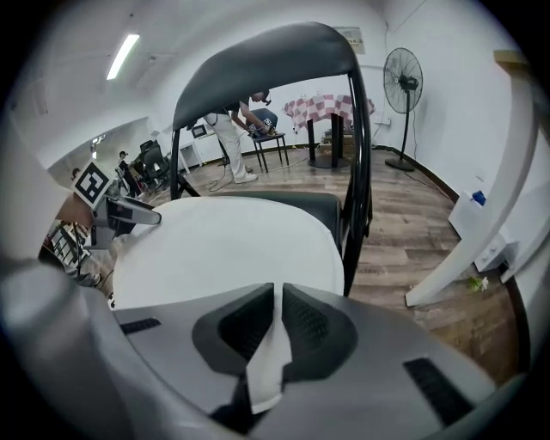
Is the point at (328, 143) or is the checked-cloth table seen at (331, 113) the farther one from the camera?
the point at (328, 143)

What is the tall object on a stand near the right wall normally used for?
It is a fan, used to blow air and keep people cool.

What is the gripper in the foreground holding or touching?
It is holding something thin and white, like a piece of cloth or paper, between its jaws.

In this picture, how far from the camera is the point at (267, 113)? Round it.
149 centimetres

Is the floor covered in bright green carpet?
No, the floor has a brown and grey wood-plank look.

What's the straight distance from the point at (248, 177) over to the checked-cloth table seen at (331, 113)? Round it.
105 centimetres

